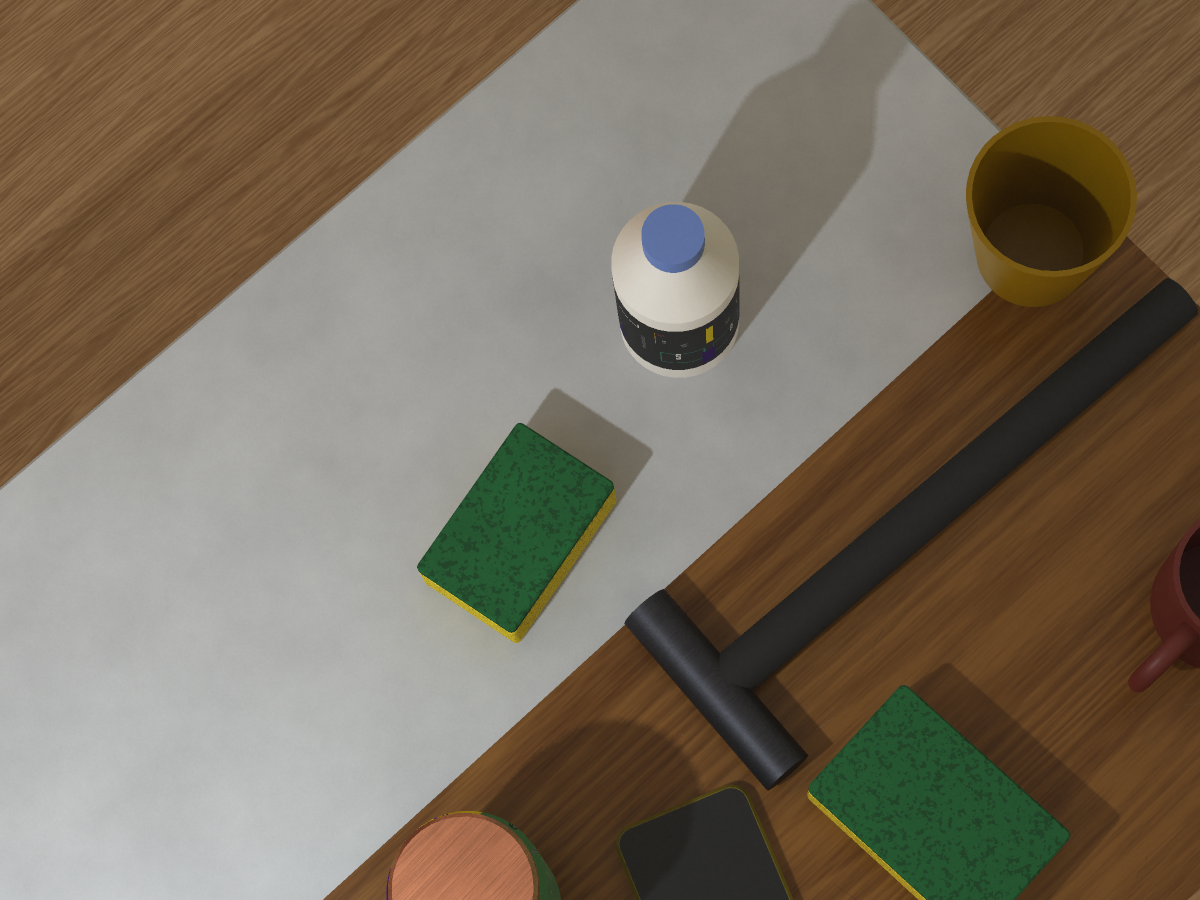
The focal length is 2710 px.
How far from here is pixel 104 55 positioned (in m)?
2.23

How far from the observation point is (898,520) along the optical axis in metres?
1.36

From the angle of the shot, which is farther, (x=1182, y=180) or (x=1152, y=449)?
(x=1182, y=180)

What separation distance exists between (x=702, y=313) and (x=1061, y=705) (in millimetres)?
269

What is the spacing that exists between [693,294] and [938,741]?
0.817ft

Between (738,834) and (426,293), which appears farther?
(426,293)

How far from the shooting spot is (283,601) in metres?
1.39

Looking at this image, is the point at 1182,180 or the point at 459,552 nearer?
the point at 459,552

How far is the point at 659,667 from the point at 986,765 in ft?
0.56

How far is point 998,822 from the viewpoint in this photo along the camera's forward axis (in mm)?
1314

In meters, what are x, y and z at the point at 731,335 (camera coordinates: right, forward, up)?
(0.067, 1.390, 0.059)

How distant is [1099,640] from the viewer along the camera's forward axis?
1.36 meters

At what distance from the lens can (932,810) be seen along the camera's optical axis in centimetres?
131.7

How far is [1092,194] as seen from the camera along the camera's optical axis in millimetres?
1378

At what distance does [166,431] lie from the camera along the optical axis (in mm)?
1417

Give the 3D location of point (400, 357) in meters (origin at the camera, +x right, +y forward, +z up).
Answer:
(-0.104, 1.420, 0.048)

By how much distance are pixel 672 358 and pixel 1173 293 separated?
257 mm
